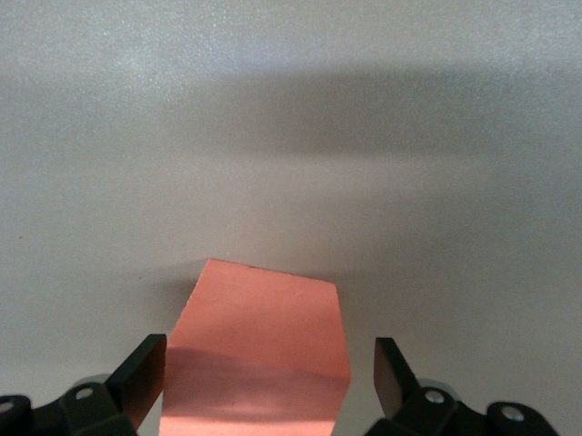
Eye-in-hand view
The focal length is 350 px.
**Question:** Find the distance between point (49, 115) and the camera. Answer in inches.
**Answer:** About 5.6 in

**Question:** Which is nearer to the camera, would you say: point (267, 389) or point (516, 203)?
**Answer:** Point (267, 389)

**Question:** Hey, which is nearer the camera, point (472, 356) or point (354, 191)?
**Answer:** Point (354, 191)

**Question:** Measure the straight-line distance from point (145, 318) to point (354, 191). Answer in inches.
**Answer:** About 4.8 in

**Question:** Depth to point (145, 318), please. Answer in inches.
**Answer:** About 7.1 in

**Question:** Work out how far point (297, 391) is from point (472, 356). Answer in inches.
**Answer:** About 4.6 in

